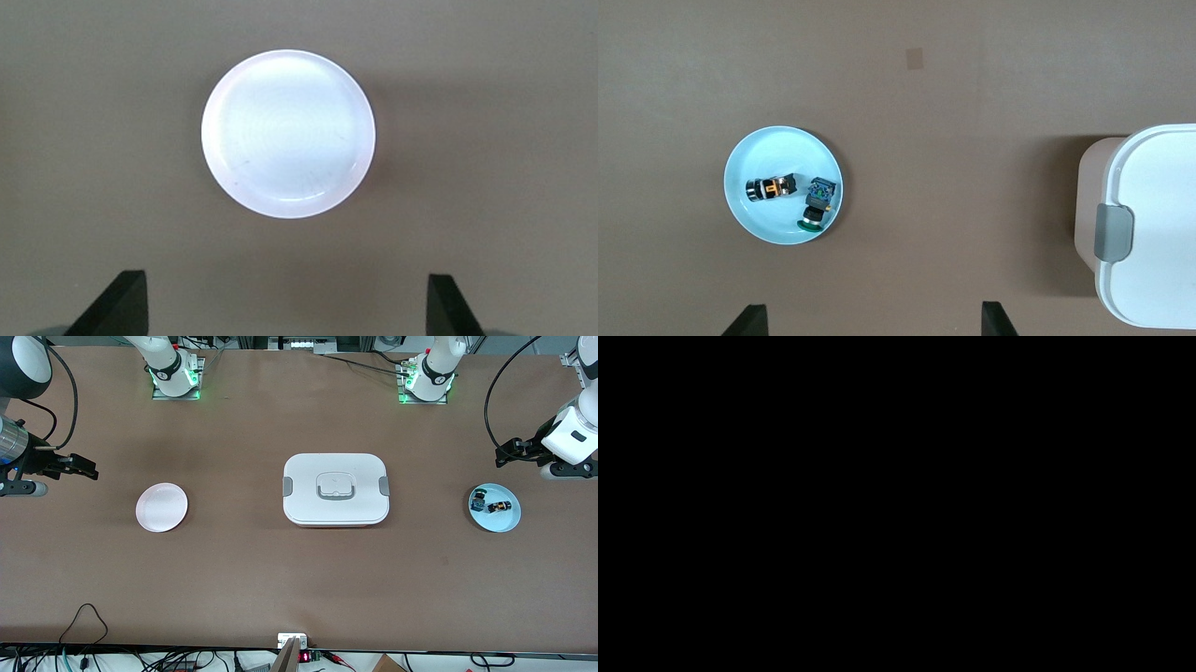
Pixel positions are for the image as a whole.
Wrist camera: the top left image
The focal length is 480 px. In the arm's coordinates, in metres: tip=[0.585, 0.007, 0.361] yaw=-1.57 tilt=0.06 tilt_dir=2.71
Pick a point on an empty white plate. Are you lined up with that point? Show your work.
Empty white plate: pixel (287, 133)
Spot straight below the gripper: (317, 111)
Error right in the picture ~ -0.034 m
Error up in the picture ~ -0.026 m
Picture right, in the arm's axes = (cos(yaw), sin(yaw)) = (cos(-1.57), sin(-1.57)) = (0.001, -1.000)
Picture up, in the arm's axes = (-sin(yaw), cos(yaw)) = (1.000, 0.001)
Move = error right * picture right + error up * picture up = -0.034 * (0.001, -1.000) + (-0.026) * (1.000, 0.001) = (-0.026, 0.034) m
Target = tip + move = (0.585, 0.007) + (-0.026, 0.034) = (0.559, 0.041) m
Distance to move = sqrt((-0.026)**2 + 0.034**2) = 0.043 m
Lined up (within 0.02 m)? 0.043 >= 0.02, so no
